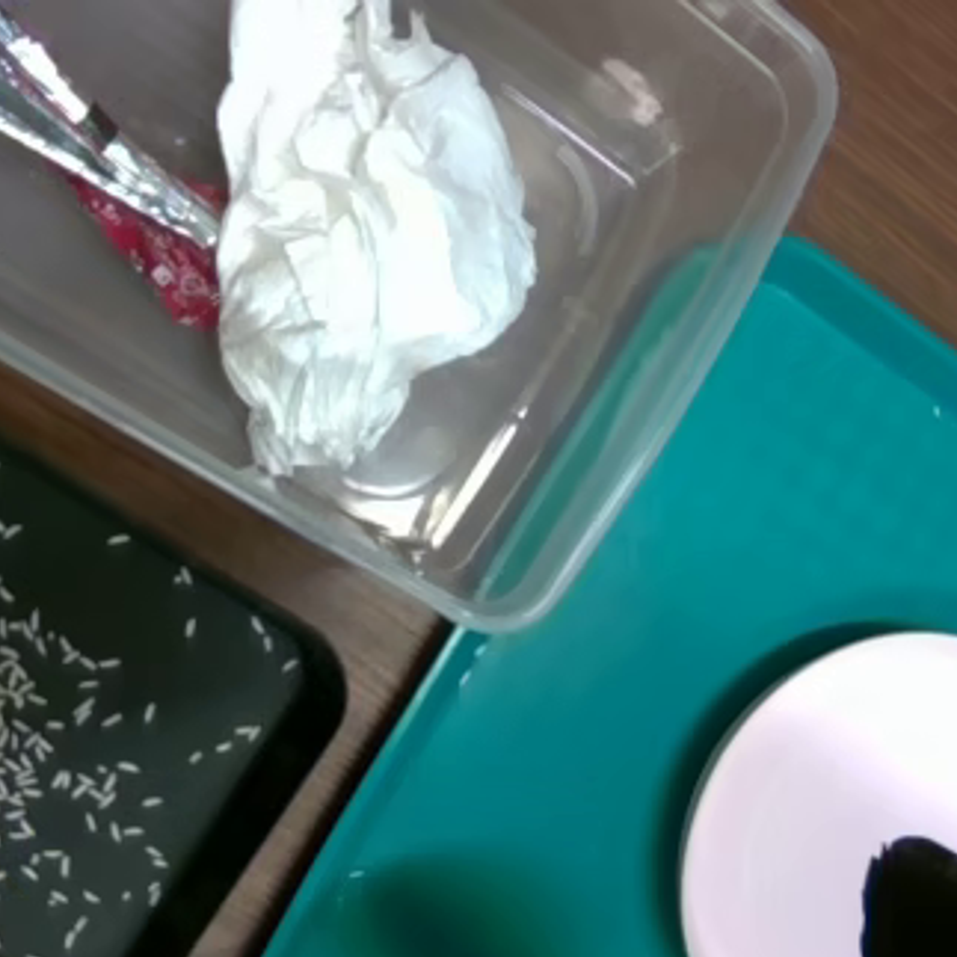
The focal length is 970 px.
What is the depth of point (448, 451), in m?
0.348
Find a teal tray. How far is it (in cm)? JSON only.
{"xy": [866, 502], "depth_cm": 38.5}
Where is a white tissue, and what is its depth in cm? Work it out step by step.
Location: (380, 235)
Edges: (223, 237), (531, 237)
Apparent size = 531 - 223 = 308 px
Actual size ~ 9.9 cm
Distance from the camera = focal length * actual size / apparent size = 970 * 9.9 / 308 = 31.2 cm
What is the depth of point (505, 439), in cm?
35.1
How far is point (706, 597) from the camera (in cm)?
37.4
